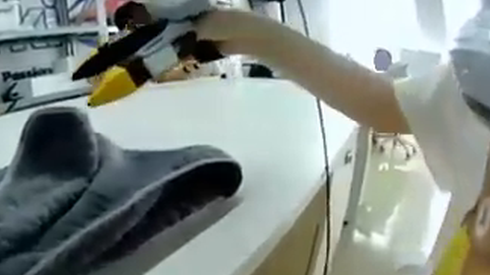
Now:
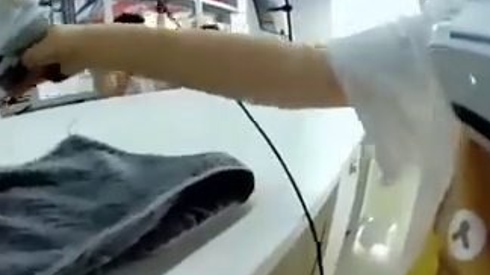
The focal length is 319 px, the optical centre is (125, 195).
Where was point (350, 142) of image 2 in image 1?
[344, 133]
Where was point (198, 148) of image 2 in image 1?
[184, 142]
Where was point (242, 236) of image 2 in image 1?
[230, 229]
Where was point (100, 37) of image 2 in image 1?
moved
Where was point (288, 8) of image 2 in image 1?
out of view
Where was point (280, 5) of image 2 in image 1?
out of view
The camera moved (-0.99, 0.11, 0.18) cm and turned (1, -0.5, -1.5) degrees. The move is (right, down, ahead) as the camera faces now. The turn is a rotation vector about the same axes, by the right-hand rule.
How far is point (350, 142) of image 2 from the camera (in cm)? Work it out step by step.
Same point in image 1: (344, 133)
Lens distortion: too large to triangulate
Estimated depth ≈ 58.4 cm
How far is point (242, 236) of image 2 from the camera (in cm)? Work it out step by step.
Same point in image 1: (230, 229)
Lens distortion: too large to triangulate
Estimated depth ≈ 28.3 cm
